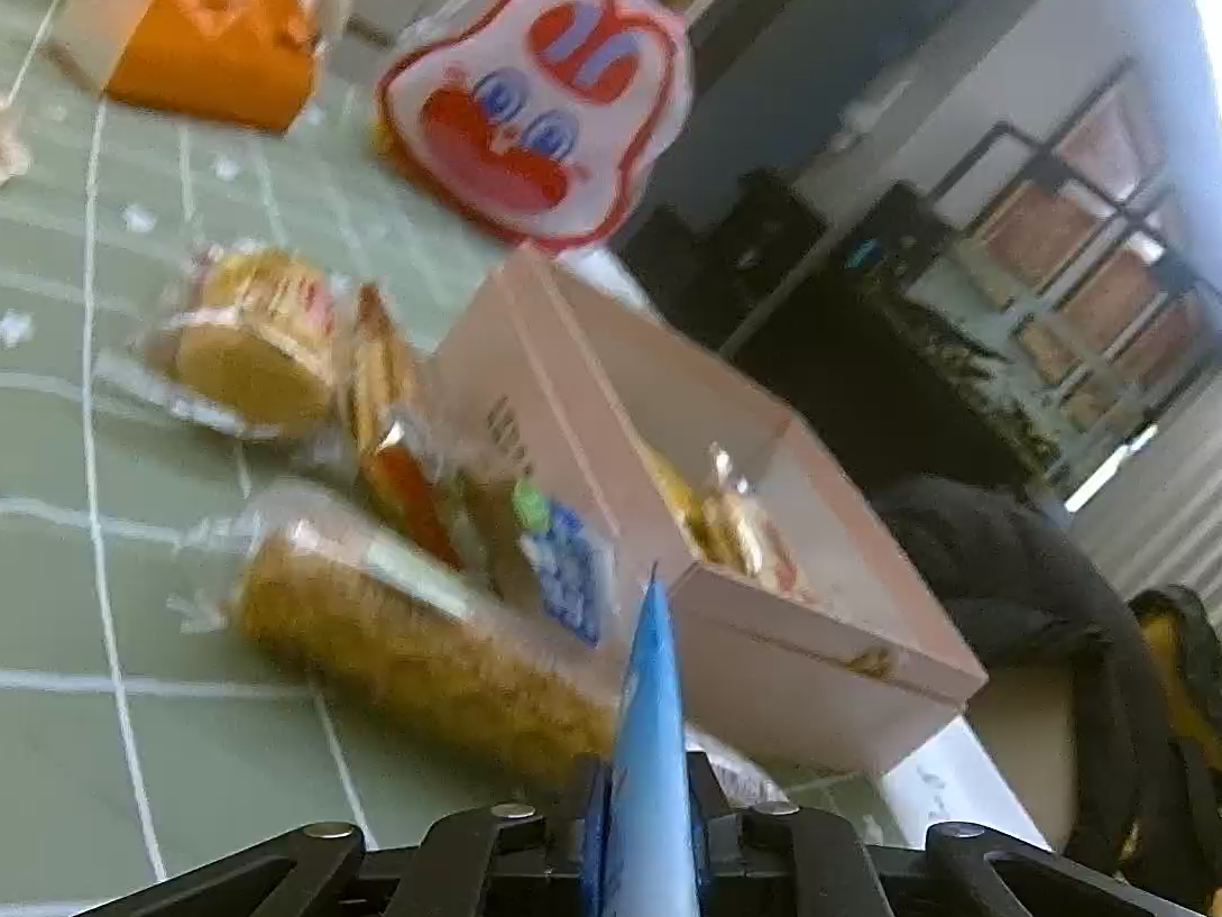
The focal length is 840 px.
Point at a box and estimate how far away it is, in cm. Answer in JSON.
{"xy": [545, 366], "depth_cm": 29.7}
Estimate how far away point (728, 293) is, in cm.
245.4
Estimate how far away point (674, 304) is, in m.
2.498
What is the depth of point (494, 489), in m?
0.232
